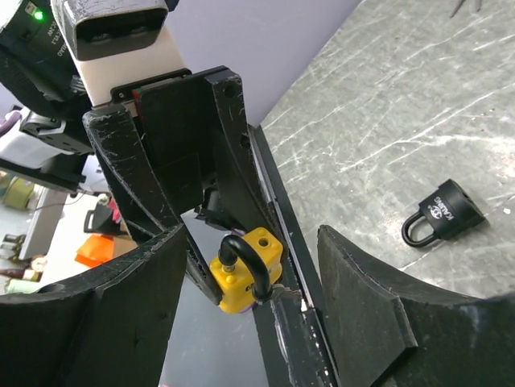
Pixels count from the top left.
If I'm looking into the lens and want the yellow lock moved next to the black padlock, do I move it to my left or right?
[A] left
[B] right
A
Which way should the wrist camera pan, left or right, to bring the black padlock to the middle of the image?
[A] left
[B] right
B
